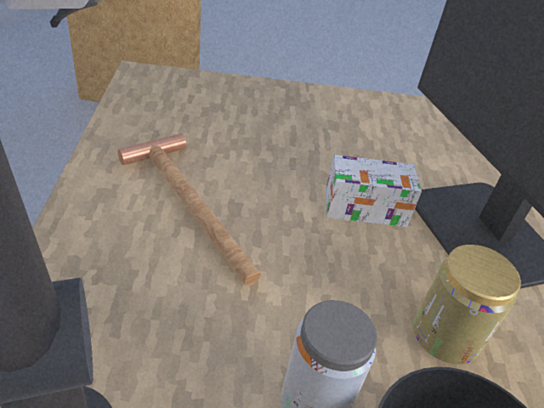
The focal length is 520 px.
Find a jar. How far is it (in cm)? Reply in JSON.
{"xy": [329, 357], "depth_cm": 45.4}
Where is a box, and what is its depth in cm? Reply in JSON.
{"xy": [371, 190], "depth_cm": 76.3}
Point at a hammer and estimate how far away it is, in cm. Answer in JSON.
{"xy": [191, 200], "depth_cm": 76.2}
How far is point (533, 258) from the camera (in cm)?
77.3
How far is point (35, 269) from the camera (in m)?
0.282
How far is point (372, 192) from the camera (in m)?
0.765
